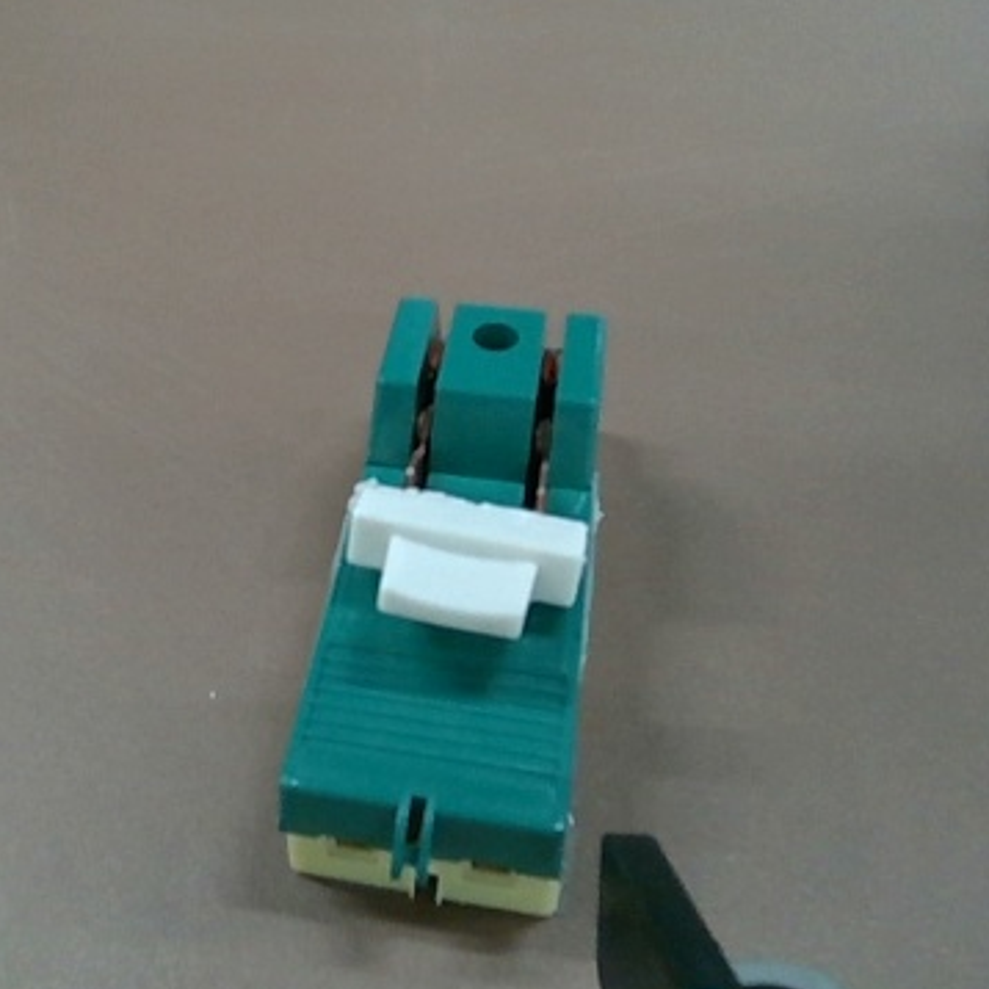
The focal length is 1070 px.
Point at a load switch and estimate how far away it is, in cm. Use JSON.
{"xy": [459, 672], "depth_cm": 17.0}
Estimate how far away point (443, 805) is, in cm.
15.5
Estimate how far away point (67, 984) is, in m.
0.17
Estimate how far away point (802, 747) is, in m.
0.19
